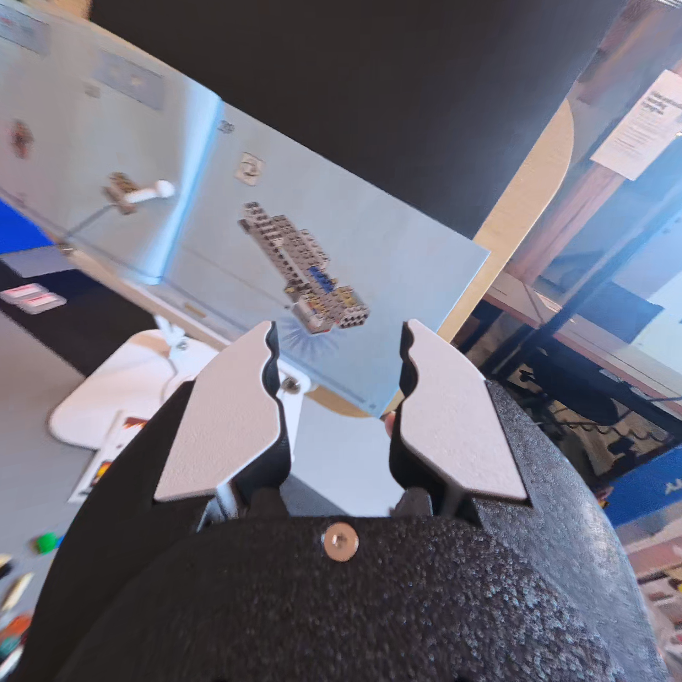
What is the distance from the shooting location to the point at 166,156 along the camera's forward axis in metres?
0.18

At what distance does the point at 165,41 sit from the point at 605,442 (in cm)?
285.4

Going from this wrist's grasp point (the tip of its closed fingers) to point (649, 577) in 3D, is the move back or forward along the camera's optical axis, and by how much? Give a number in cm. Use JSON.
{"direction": "forward", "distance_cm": 5.4}

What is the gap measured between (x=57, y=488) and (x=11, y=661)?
10.0cm

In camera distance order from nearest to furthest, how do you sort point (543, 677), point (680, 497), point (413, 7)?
point (543, 677), point (413, 7), point (680, 497)

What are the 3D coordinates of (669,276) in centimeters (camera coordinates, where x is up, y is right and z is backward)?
(65.7, 334.2, -291.5)

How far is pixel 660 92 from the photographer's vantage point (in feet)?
4.93

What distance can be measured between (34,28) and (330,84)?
19.1 centimetres

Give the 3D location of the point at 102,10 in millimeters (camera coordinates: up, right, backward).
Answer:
(200, -145, -174)

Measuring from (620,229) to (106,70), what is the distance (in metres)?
4.06

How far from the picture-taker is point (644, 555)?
198 mm

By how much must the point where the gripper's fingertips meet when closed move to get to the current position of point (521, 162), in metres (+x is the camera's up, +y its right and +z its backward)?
(0.091, 0.100, -0.014)

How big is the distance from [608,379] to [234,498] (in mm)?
1827

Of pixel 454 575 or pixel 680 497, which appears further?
pixel 680 497

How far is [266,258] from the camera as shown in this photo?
7.50 inches

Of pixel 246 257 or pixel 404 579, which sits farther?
pixel 246 257

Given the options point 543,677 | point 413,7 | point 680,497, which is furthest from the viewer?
point 680,497

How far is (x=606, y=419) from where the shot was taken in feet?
5.14

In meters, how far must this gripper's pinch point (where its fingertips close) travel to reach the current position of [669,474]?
0.27

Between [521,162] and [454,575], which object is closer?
[454,575]

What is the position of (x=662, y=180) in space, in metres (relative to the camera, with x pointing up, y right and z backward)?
(1.457, 2.921, -2.599)

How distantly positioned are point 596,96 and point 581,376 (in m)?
3.55

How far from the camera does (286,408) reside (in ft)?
1.22

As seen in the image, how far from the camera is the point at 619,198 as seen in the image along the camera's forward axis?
271.5 centimetres

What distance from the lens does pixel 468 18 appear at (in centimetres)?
14.8

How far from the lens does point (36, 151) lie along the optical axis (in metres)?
0.20

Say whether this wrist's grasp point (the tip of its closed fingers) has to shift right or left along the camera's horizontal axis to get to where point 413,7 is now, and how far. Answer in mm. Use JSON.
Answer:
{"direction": "right", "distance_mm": 38}
